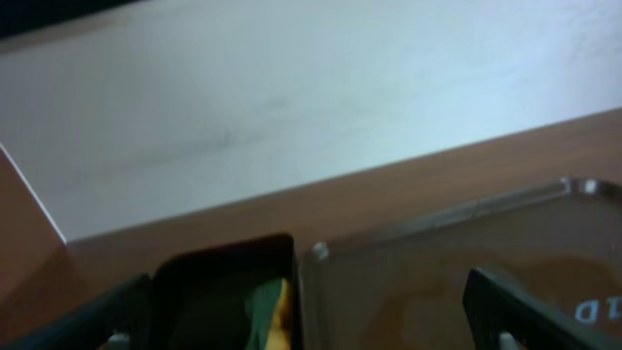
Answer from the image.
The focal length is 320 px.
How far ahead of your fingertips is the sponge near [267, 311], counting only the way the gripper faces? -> The sponge near [267, 311] is 151 mm ahead.
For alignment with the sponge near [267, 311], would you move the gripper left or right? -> Going by the photo, left.
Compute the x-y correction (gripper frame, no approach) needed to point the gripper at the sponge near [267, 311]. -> Go 44 mm to the left and 187 mm down.
